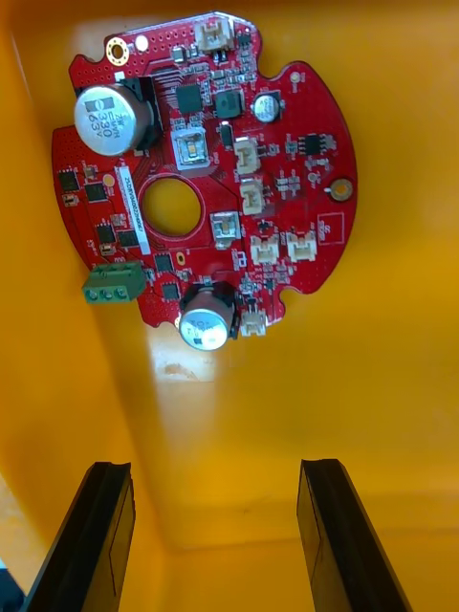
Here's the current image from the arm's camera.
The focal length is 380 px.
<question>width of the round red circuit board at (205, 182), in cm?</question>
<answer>9.1 cm</answer>
